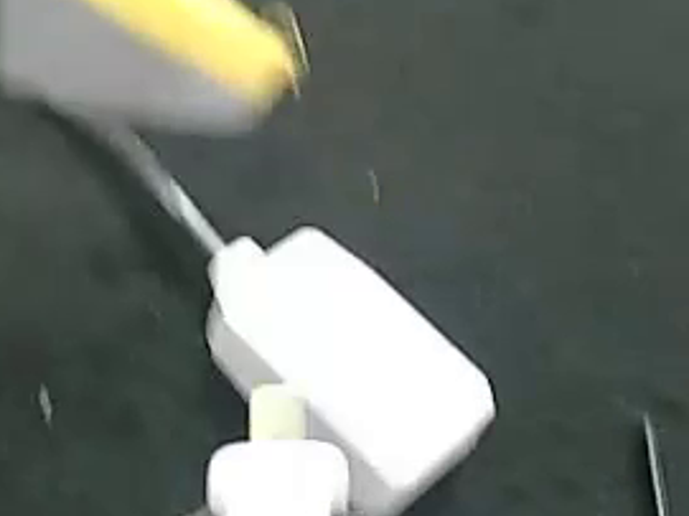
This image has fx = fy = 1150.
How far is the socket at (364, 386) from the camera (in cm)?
21.0
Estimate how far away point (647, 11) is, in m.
0.288
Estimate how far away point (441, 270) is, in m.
0.236
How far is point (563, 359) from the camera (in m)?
0.234
